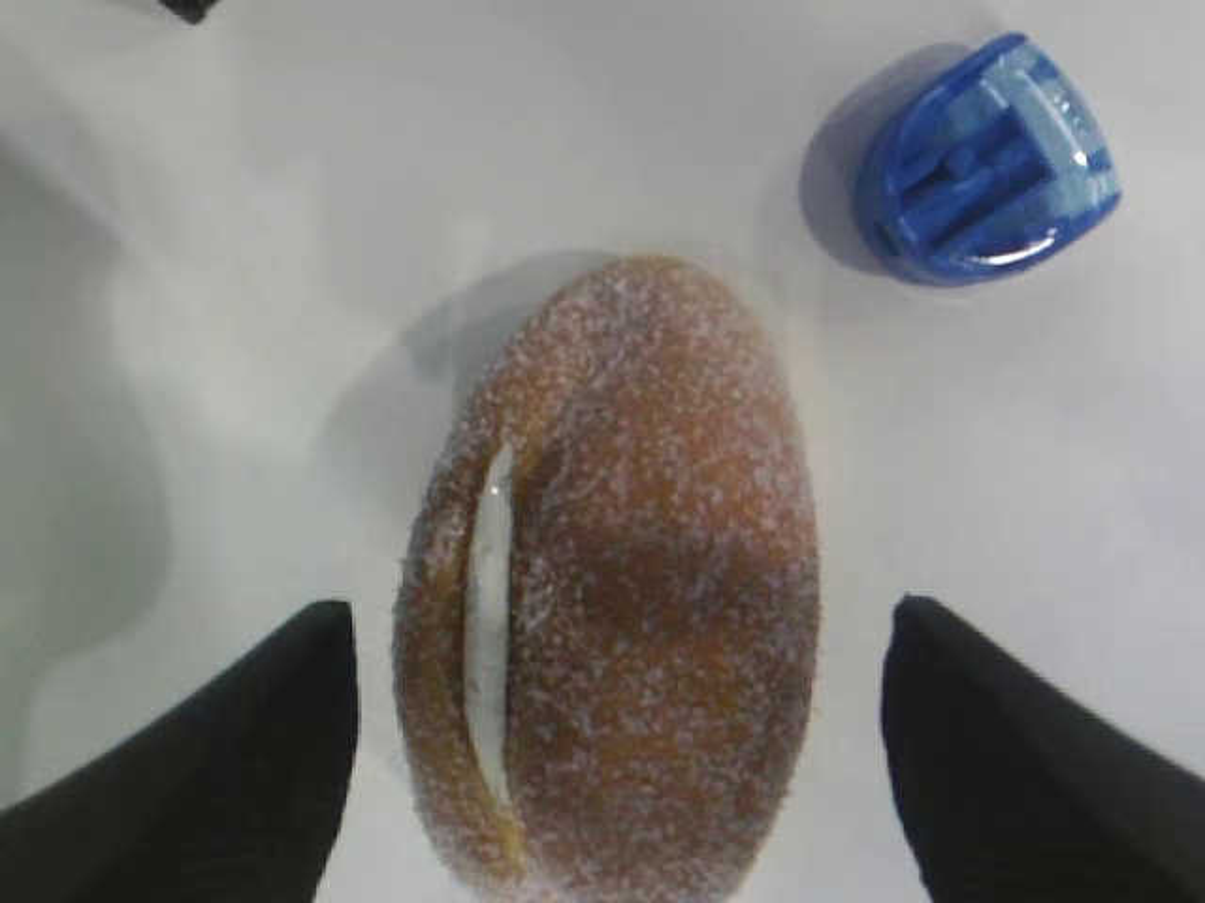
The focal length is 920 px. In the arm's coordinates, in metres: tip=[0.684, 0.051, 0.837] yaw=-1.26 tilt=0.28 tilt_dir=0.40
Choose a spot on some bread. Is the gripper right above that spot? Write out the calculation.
Bread: at (629, 431)
Going straight down, the gripper lands at: (621, 663)
Error right in the image ≈ 0.001 m
Error up in the image ≈ 0.029 m
Image right, in the arm's axes = (cos(yaw), sin(yaw)) = (cos(-1.26), sin(-1.26)) = (0.306, -0.952)
Image up, in the arm's axes = (-sin(yaw), cos(yaw)) = (0.952, 0.306)
Move = error right · image right + error up · image up = 0.001 · (0.306, -0.952) + 0.029 · (0.952, 0.306) = (0.028, 0.008) m
Goal = tip + move = (0.684, 0.051) + (0.028, 0.008) = (0.712, 0.059) m
Distance to move = √(0.028² + 0.008²) = 0.029 m
Lined up (within 0.02 m)? 0.029 ≥ 0.02, so no
